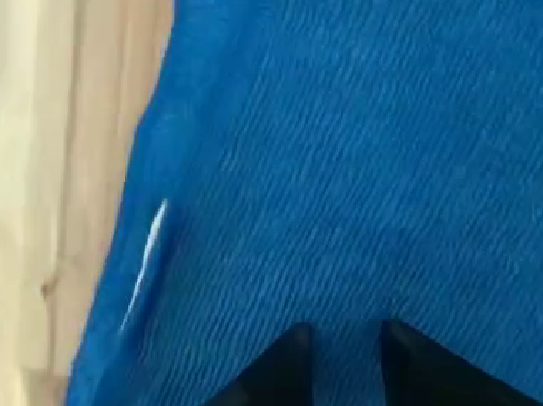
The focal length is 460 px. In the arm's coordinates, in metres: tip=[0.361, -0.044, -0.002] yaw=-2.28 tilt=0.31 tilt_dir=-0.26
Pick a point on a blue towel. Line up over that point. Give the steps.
Blue towel: pixel (456, 165)
Where the gripper would land: (343, 339)
Gap right in the image ≈ 0.025 m
Gap up in the image ≈ 0.041 m
Image right, in the arm's axes = (cos(yaw), sin(yaw)) = (cos(-2.28), sin(-2.28)) = (-0.651, -0.759)
Image up, in the arm's axes = (-sin(yaw), cos(yaw)) = (0.759, -0.651)
Move = gap right · image right + gap up · image up = 0.025 · (-0.651, -0.759) + 0.041 · (0.759, -0.651) = (0.015, -0.046) m
New position = tip + move = (0.361, -0.044) + (0.015, -0.046) = (0.376, -0.090) m
Distance to move = √(0.015² + (-0.046)²) = 0.048 m
Already lined up (within 0.02 m)? 0.048 ≥ 0.02, so no
